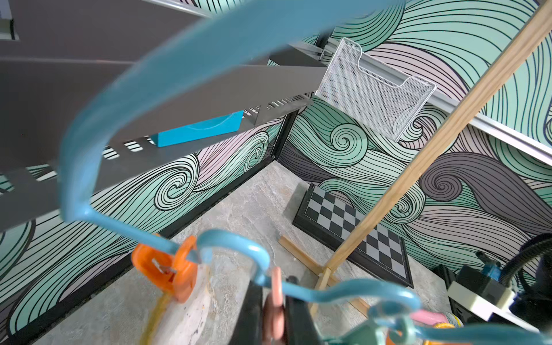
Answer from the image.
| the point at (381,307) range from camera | 66 mm. |
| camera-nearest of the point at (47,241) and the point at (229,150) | The point at (47,241). |
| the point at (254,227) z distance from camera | 530 mm. |
